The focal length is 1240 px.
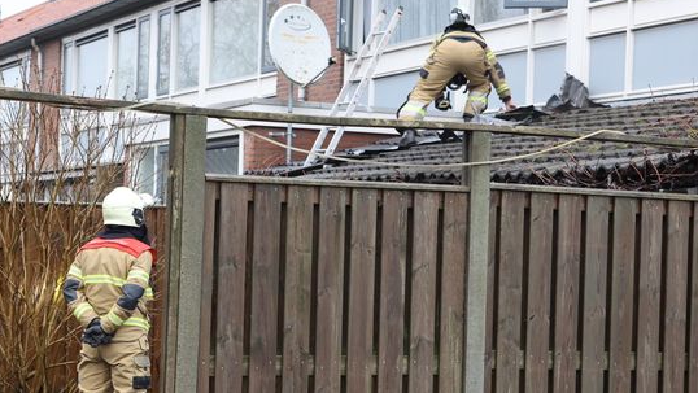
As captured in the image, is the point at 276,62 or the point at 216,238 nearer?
the point at 216,238

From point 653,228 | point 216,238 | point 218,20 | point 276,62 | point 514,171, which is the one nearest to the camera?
point 216,238

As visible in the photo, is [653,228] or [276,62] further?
[276,62]

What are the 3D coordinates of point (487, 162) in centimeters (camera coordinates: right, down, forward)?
(71, -17, 641)

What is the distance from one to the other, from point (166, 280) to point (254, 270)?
438 mm

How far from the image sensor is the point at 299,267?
6.09 meters

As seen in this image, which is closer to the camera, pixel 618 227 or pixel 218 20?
pixel 618 227

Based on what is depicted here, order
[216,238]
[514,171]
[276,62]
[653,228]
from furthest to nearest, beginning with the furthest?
[276,62]
[514,171]
[653,228]
[216,238]

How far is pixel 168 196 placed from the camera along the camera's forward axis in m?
5.92

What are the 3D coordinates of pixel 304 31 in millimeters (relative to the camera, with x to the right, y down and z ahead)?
(-465, -1707, 12920)

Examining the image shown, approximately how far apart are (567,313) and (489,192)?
2.68 ft

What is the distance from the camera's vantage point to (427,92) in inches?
464

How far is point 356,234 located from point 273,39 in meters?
6.70

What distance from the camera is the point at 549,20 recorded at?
44.3 feet

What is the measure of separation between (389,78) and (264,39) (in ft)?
9.56

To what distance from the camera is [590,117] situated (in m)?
11.5

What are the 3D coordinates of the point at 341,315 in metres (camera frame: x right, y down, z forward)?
(-0.04, 0.59, 6.18)

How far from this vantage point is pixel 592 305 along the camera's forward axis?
22.4ft

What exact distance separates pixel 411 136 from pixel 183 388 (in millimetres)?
7570

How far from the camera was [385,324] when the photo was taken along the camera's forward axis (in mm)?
6272

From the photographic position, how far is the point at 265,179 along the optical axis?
5985 millimetres

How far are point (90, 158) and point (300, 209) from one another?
4.48 metres

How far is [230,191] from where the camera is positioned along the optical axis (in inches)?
234
